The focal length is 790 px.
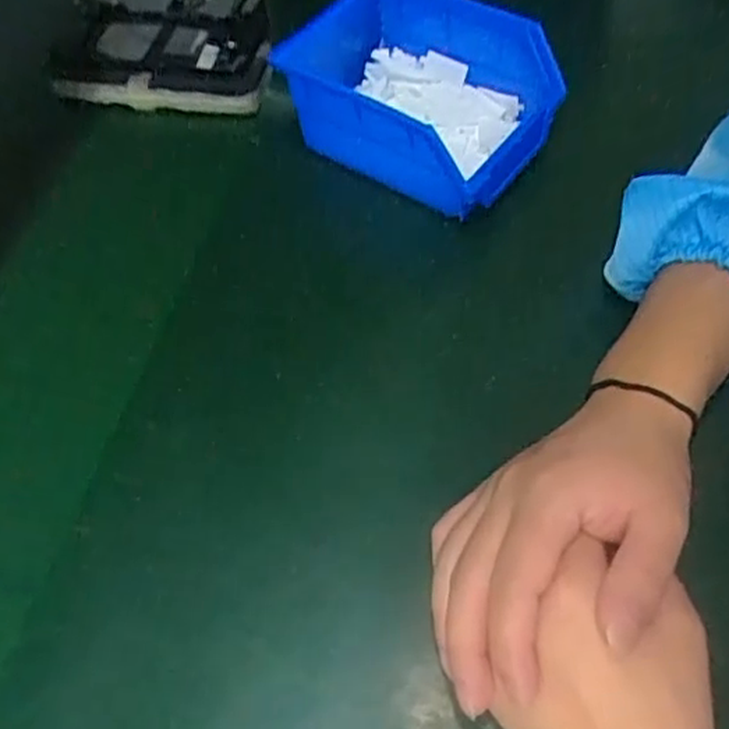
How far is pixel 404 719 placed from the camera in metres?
0.323

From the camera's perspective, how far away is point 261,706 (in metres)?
0.332

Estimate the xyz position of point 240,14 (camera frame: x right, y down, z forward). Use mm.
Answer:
(-84, -238, 536)

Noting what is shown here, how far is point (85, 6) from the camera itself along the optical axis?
549 millimetres

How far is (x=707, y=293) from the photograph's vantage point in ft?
1.180

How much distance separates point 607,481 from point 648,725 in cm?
8.7

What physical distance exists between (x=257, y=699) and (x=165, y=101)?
1.271 feet

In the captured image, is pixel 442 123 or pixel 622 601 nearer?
pixel 622 601

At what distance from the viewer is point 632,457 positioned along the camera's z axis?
1.036 ft

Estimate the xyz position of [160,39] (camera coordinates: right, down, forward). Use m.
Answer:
(-0.142, -0.228, 0.553)

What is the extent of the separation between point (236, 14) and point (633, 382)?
14.74 inches

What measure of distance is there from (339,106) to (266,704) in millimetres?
309

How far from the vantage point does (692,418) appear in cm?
33.4

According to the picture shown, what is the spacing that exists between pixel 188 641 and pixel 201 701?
28 millimetres

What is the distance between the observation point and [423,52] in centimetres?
48.5

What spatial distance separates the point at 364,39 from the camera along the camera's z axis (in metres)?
0.484

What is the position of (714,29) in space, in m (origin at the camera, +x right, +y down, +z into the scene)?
(0.252, -0.241, 0.561)

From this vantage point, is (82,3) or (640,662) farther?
(82,3)

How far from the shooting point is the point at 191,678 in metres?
0.338

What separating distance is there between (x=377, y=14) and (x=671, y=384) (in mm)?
285

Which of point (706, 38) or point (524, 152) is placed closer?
point (524, 152)

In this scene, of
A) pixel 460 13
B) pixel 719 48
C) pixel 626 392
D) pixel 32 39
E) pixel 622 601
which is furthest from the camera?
pixel 719 48

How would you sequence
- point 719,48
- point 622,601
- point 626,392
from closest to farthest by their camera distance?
1. point 622,601
2. point 626,392
3. point 719,48
